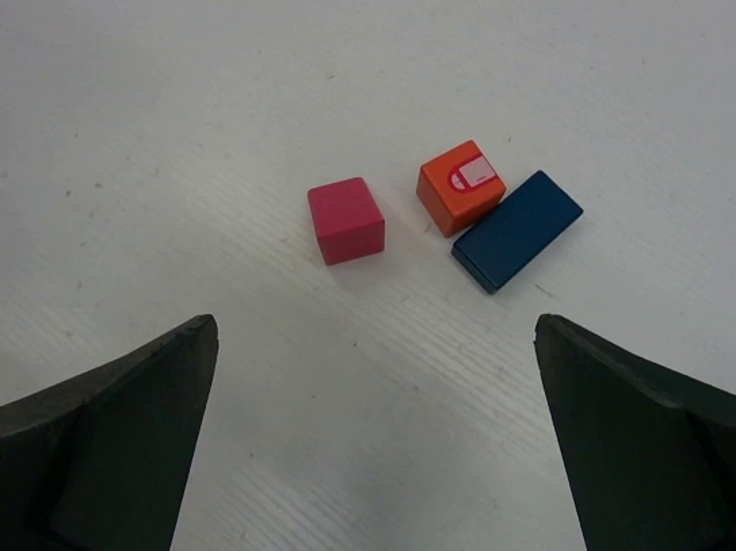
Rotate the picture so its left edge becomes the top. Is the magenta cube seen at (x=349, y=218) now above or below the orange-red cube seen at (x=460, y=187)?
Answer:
Above
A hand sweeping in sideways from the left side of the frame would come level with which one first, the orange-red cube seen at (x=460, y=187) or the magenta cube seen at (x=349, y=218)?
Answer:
The magenta cube
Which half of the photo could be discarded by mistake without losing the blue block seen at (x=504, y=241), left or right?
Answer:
Left
